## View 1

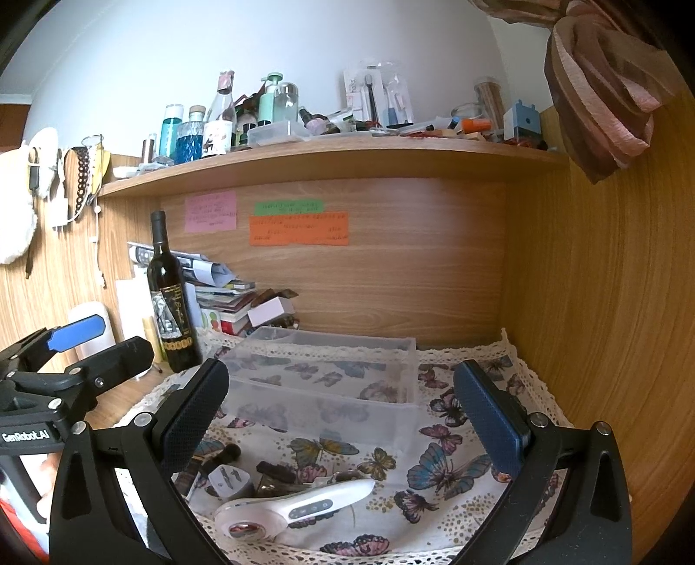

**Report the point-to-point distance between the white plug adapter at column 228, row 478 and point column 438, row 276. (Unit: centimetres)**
47.0 centimeters

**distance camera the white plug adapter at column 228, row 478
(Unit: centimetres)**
18.8 centimeters

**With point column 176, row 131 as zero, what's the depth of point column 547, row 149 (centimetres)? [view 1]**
-15.9 centimeters

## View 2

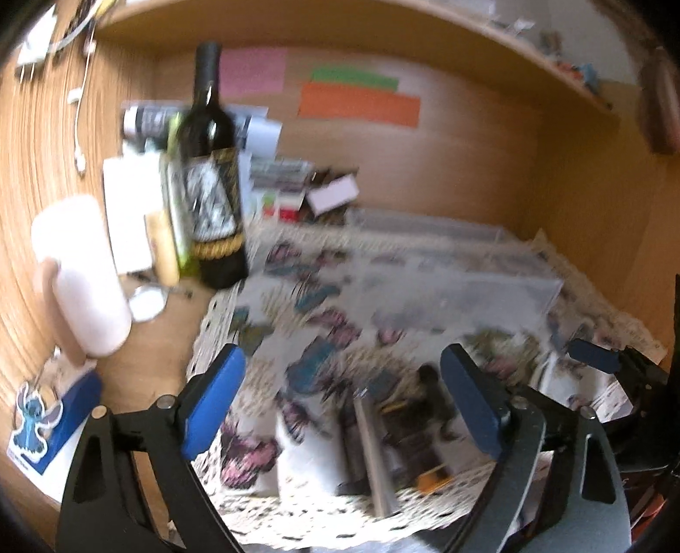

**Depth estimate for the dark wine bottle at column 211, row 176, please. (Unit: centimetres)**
22.9 centimeters

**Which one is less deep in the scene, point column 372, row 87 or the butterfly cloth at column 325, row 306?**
The butterfly cloth at column 325, row 306

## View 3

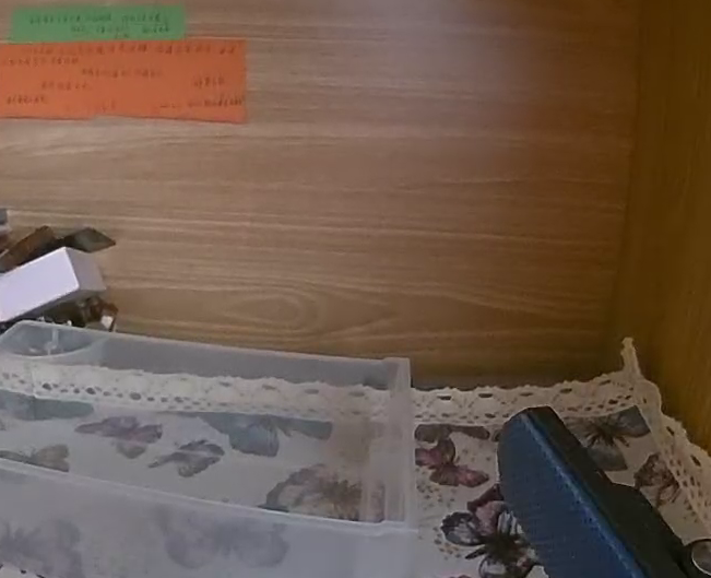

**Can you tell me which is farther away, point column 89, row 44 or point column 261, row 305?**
Point column 261, row 305

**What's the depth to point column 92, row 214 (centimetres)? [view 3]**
50.7 centimeters

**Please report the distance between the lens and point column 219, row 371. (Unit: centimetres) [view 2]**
8.7 centimeters

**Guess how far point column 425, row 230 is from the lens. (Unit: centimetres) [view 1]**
47.8 centimeters

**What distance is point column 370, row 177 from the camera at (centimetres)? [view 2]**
44.4 centimeters

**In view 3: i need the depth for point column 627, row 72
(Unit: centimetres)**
49.0 centimeters

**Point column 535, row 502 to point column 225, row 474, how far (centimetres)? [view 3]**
32.4 centimeters

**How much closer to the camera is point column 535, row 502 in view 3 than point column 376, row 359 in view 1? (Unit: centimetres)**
36.2 centimeters

